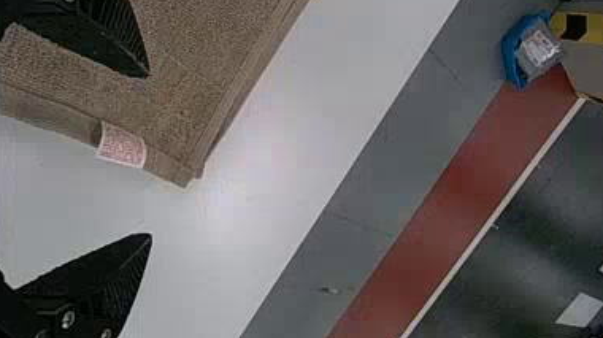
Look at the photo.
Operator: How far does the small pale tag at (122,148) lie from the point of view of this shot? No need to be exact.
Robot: 8 inches
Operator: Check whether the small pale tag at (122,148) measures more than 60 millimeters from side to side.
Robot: nope
